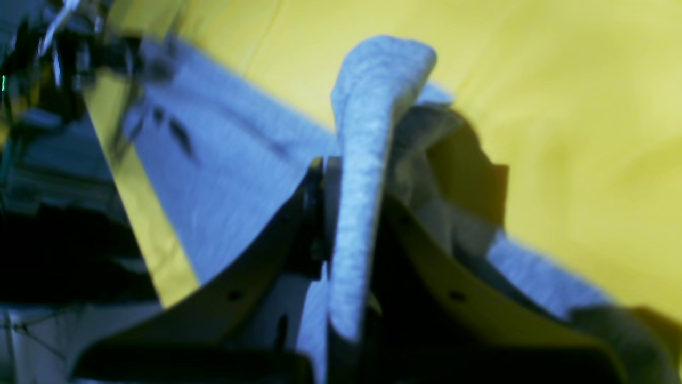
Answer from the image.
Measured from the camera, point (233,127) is 0.284 m away.
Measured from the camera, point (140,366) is 0.037 m away.
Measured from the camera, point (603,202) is 0.132 m away.
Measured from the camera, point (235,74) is 0.298 m away.
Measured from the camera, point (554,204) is 0.142 m away.
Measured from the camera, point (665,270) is 0.118 m away.
